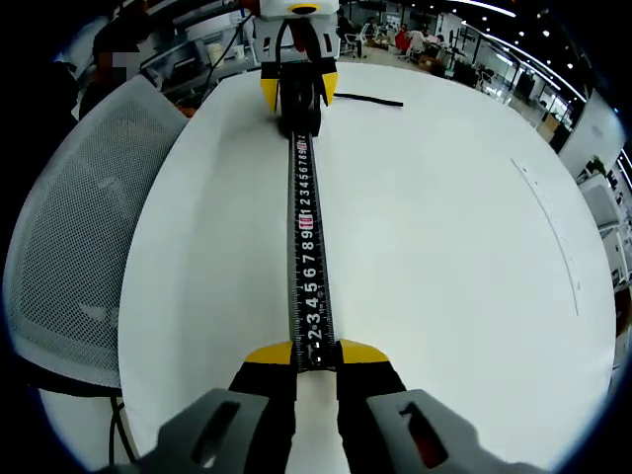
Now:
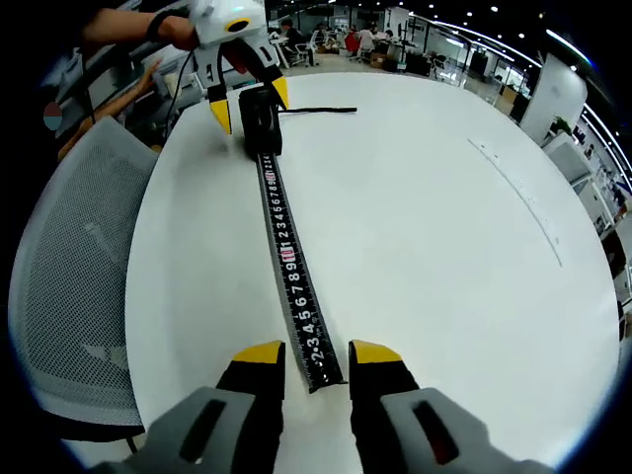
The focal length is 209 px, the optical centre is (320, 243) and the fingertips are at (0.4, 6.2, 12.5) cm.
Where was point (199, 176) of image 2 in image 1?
[228, 146]
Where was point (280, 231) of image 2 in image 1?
[303, 208]
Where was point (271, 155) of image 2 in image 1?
[306, 135]
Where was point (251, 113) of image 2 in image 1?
[291, 88]
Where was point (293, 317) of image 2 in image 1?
[298, 303]
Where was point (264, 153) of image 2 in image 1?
[299, 132]
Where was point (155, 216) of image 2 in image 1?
[175, 180]
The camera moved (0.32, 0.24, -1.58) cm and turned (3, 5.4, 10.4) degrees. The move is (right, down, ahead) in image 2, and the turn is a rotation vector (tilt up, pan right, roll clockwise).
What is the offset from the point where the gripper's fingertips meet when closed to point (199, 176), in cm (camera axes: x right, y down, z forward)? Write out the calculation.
Match in image 1: (228, 146)
Lens distortion: too large to triangulate
Depth by eye ≈ 23.9 cm
Right of the camera ≈ -16.3 cm
Down from the camera ≈ -9.1 cm
Offset = (right, down, depth) - fingertips = (-16.3, -9.1, 23.9) - (0.4, 6.2, 12.5) = (-16.7, -15.3, 11.4) cm
Would closing now pinch that exact spot? no
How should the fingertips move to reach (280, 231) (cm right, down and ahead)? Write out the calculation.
Match in image 1: (303, 208)
Lens distortion: small
With the camera's turn undone = (303, 208) rotated by (-3, -5.4, -10.4) degrees = (278, 224)
Shift in y = 224 - 231 = -7 px, too small to triangulate
Depth by eye ≈ 18.0 cm
Right of the camera = (x - centre x) · depth / focal length = (280 - 320) · 18.0 / 209 = -3.4 cm
Down from the camera = (y - centre y) · depth / focal length = (231 - 243) · 18.0 / 209 = -1.0 cm
Offset = (right, down, depth) - fingertips = (-3.4, -1.0, 18.0) - (0.4, 6.2, 12.5) = (-3.8, -7.2, 5.5) cm
Would closing now pinch that exact spot? no
